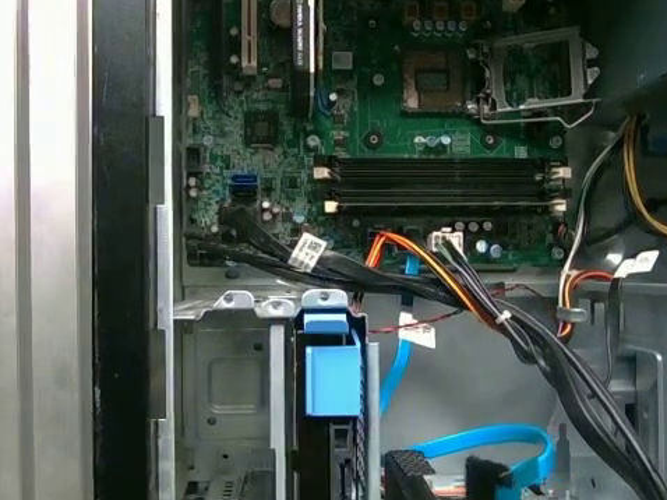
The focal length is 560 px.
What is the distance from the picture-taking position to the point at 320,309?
210 mm

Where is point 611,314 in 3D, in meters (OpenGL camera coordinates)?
(0.147, -0.034, -0.300)

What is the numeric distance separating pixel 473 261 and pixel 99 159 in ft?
0.809

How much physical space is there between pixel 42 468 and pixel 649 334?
0.370m

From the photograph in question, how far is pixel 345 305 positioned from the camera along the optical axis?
20.9 cm

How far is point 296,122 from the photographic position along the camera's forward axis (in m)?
0.353

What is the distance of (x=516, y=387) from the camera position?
378 mm

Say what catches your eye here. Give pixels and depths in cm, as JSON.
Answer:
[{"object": "disk", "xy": [330, 446], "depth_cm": 21.3}]

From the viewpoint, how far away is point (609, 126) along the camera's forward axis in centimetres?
38.0

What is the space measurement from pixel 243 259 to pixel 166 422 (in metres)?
0.117

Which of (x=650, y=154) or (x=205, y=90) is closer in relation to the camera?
(x=205, y=90)

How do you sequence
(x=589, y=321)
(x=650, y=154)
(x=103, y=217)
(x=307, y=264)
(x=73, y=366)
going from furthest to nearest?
(x=650, y=154), (x=73, y=366), (x=589, y=321), (x=307, y=264), (x=103, y=217)

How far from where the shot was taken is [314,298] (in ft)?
0.685

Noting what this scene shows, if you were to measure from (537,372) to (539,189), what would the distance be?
12.3 cm

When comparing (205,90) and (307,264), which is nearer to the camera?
(307,264)

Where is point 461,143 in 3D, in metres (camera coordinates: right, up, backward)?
(0.081, 0.068, -0.362)

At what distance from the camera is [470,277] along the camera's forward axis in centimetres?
30.8

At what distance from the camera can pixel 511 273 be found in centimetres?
36.7
